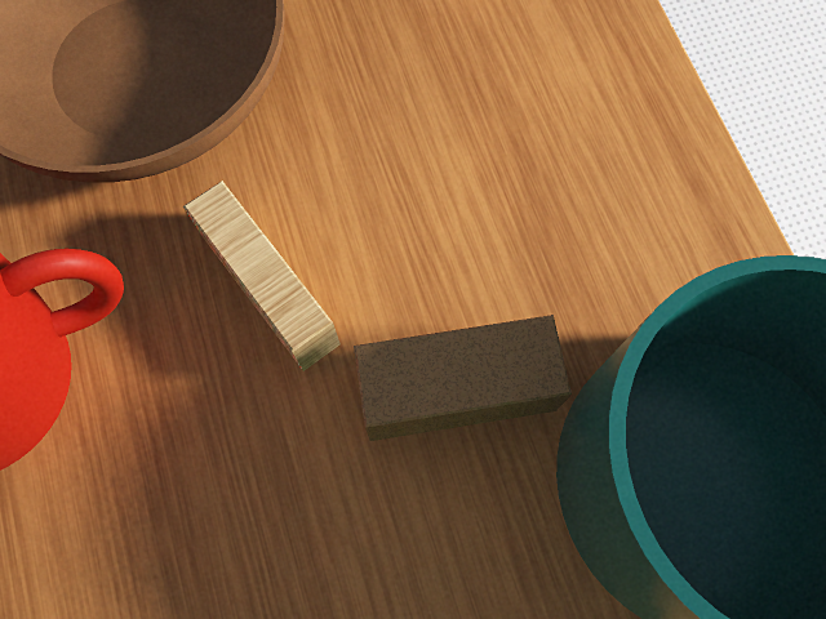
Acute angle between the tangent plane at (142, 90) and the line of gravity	90 deg
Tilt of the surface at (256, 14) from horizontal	39 deg
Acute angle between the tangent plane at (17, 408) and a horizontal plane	85 deg
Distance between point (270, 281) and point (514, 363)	9.1 cm
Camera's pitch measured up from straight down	18 deg
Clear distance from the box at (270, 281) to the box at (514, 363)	1.2 cm
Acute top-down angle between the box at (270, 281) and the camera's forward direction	38 deg
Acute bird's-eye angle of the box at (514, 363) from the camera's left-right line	9 deg
